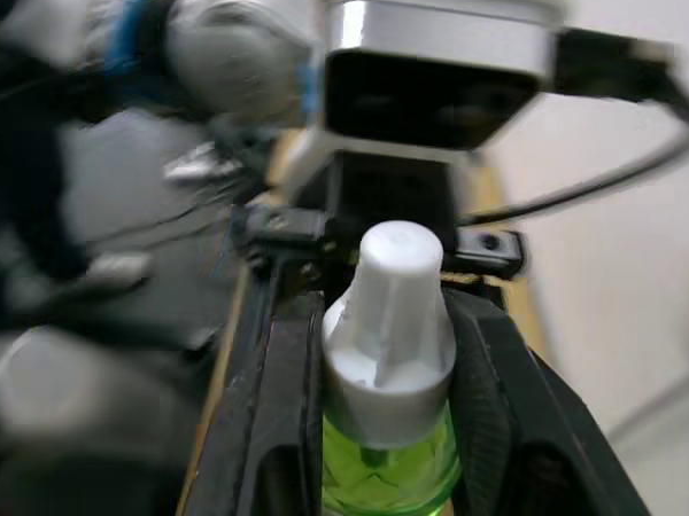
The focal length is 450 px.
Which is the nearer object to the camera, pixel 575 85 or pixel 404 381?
pixel 404 381

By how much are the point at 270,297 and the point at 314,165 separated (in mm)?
47

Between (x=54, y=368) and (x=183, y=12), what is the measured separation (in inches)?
11.46

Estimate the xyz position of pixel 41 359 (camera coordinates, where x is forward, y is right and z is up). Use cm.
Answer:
(34.2, -23.3, -7.8)

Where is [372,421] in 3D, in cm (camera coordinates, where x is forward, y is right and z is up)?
(8.1, 0.5, -3.0)

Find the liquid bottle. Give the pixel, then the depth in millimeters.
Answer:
(386, 362), 77 millimeters

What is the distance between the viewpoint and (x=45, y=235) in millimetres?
894

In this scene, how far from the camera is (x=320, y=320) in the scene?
0.277 ft

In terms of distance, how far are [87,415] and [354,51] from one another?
1.268ft

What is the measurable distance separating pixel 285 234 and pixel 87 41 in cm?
19.4

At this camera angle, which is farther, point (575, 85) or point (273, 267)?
point (273, 267)

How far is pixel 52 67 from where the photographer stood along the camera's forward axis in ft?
0.79

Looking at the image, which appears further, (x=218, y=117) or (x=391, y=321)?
(x=218, y=117)

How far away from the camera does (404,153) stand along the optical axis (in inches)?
5.10

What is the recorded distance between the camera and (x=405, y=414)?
80mm

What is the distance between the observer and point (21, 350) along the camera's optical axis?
336 millimetres

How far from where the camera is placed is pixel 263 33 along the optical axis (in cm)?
18.3

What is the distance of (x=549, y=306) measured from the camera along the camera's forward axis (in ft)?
1.34
